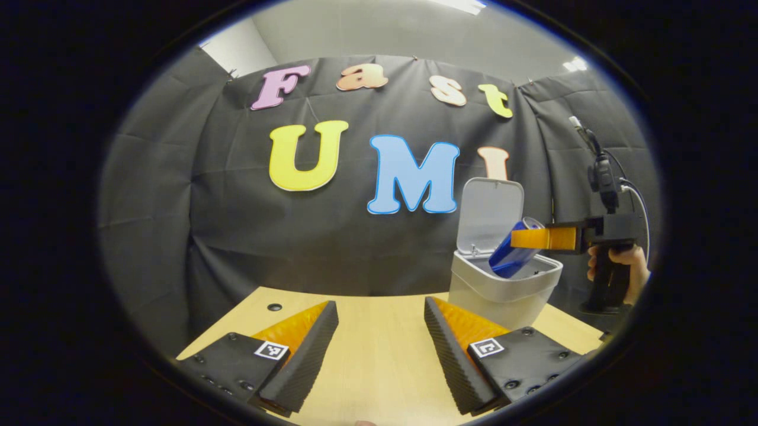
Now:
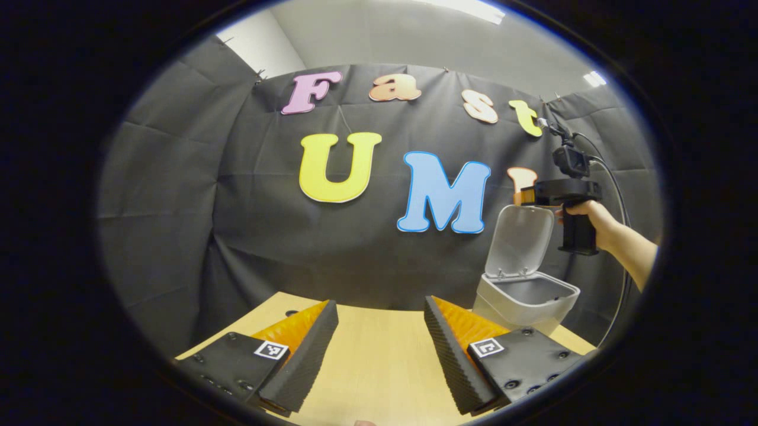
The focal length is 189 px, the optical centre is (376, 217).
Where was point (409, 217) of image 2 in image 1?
[379, 199]
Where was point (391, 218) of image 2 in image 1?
[361, 201]
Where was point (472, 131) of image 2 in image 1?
[439, 114]
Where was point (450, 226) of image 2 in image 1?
[422, 207]
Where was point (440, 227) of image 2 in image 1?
[412, 208]
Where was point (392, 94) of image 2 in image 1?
[359, 83]
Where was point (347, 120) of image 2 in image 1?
[315, 111]
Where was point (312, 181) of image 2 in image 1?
[282, 172]
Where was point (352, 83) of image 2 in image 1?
[320, 75]
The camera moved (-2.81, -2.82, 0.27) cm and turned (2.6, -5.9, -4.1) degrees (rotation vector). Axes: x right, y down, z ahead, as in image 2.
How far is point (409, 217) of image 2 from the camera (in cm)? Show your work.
Match in image 1: (379, 199)
Lens distortion: small
Corrected for the turn = (379, 199) rotated by (-2.6, 5.9, 4.1) degrees = (399, 208)
Parallax in x = 399 − 409 = -10 px
Pixels from centre = 399 − 376 = 23 px
Depth = (focal length × move right − pixels from centre × move ahead) / parallax = (189 × (-2.81) − 23 × 0.27) / (-10) = (-531.09 − 6.21) / (-10) = -537.3 / (-10) = 53.7 cm
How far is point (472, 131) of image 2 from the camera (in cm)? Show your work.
Match in image 1: (439, 114)
Lens distortion: too large to triangulate
Depth ≈ 52.5 cm
